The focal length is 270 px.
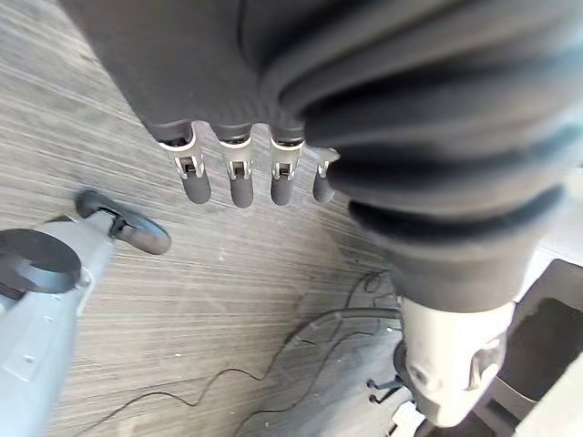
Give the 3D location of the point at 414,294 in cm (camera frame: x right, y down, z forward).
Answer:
(4.3, 2.5, 10.4)

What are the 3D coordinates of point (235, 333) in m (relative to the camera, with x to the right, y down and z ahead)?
(-0.243, 0.404, 1.046)

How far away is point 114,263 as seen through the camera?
674mm

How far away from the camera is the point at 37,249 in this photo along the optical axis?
0.952ft

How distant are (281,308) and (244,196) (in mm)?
996

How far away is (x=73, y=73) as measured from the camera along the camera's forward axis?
0.492 metres

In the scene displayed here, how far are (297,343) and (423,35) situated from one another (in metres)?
1.405

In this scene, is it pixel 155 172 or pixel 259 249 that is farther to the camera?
pixel 259 249

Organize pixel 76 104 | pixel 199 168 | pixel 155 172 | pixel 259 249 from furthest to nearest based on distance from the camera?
1. pixel 259 249
2. pixel 155 172
3. pixel 76 104
4. pixel 199 168

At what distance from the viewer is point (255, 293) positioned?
1010 millimetres

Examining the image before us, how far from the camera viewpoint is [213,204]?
752 mm

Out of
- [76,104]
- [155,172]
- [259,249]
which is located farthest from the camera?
[259,249]

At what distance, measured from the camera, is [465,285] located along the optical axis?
86 mm

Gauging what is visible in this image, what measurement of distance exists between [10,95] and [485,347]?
28.31 inches

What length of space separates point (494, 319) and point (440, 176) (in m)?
0.077

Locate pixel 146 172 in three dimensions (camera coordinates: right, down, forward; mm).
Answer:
(-347, -123, 624)

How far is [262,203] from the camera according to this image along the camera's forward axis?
0.844 metres

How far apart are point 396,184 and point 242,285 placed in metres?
0.941

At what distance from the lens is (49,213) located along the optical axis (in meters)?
0.560

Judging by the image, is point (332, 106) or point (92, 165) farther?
point (92, 165)

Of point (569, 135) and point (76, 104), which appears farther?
point (76, 104)

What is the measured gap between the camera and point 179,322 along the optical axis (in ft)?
2.868
